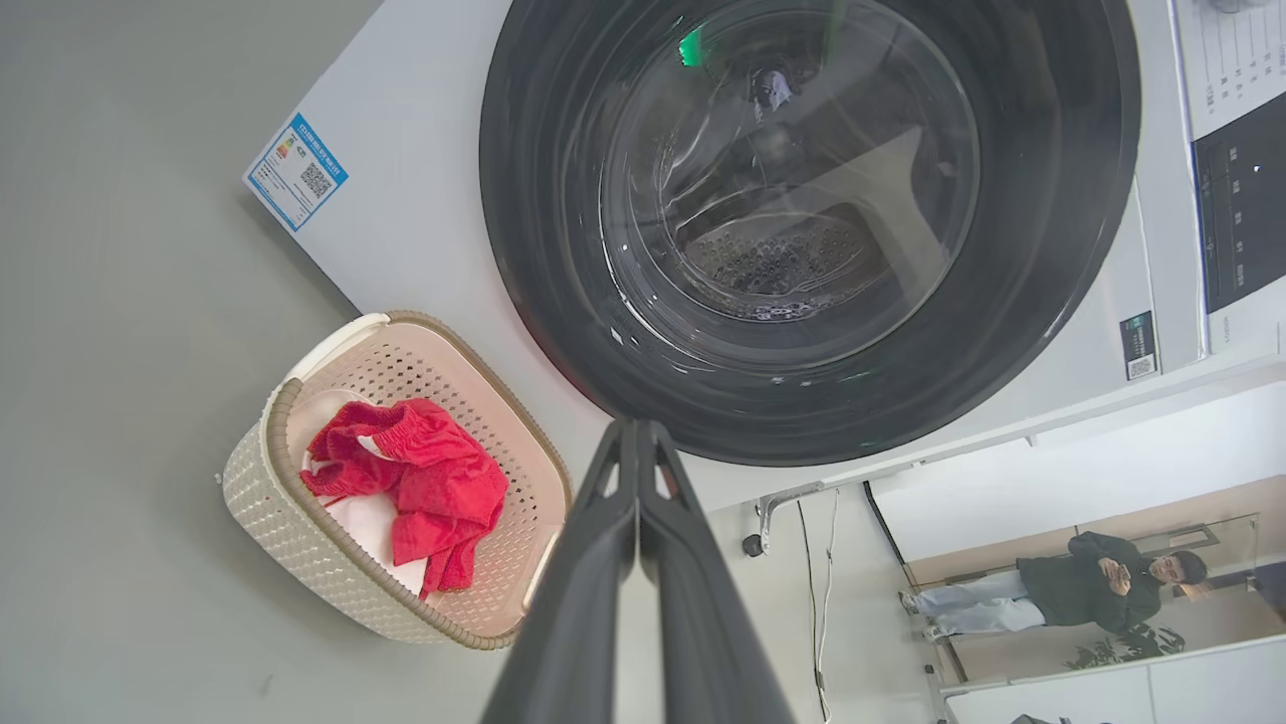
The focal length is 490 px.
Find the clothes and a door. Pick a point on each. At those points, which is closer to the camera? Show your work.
Clothes: at (421, 489), depth ≈ 42.3 cm
Door: at (1055, 252), depth ≈ 32.0 cm
Compare the depths: 32.0 < 42.3
Answer: door
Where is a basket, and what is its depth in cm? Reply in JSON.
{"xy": [290, 533], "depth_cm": 33.9}
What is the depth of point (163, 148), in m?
0.442
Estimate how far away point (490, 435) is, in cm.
54.0
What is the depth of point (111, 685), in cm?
29.4
